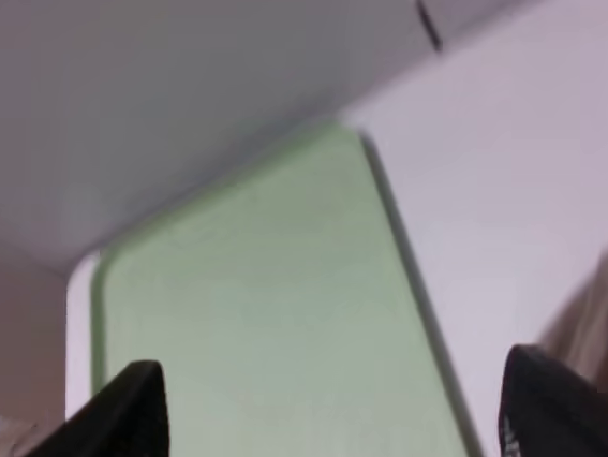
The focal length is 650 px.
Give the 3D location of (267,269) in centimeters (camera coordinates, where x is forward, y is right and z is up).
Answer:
(48.3, -2.7, -3.1)

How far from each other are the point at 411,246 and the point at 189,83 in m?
0.192

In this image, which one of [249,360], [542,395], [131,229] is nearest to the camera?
[542,395]

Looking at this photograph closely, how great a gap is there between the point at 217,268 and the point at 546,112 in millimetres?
263

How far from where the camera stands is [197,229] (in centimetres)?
54.2

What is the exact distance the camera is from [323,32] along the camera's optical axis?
17.87 inches

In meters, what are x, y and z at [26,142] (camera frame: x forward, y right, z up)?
(0.473, -0.199, 0.062)

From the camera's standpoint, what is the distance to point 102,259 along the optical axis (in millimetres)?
590

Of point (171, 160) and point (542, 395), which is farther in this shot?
point (171, 160)

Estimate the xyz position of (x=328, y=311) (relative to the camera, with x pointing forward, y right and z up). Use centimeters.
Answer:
(44.1, 1.7, -5.6)

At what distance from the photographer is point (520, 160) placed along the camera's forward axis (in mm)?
423

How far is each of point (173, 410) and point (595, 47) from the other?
0.379 m

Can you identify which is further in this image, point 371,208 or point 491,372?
point 371,208

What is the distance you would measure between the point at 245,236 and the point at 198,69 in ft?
0.433

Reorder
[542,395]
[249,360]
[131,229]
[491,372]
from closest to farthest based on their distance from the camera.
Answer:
[542,395]
[491,372]
[249,360]
[131,229]

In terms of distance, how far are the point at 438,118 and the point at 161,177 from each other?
22.8 centimetres

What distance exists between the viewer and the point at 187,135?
0.506 metres

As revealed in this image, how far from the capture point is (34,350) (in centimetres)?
74.1

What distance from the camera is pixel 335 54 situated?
47.2 cm

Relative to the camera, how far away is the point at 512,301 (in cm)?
38.5

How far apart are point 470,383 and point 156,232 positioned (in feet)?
1.007

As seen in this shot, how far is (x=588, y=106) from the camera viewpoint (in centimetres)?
41.7

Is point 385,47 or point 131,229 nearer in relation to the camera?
point 385,47
